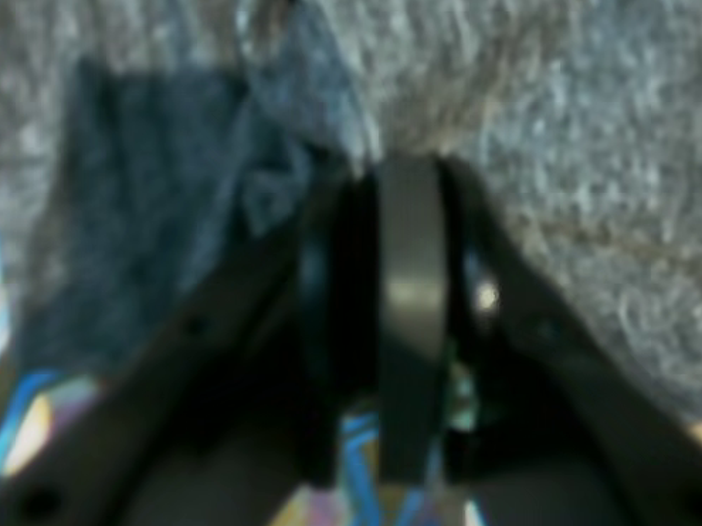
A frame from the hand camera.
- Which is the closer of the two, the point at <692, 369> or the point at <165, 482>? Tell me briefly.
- The point at <165, 482> is in front.
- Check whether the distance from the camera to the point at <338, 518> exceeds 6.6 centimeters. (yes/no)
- yes
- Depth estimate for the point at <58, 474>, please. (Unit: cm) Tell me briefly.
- Maybe 6.9 centimeters.
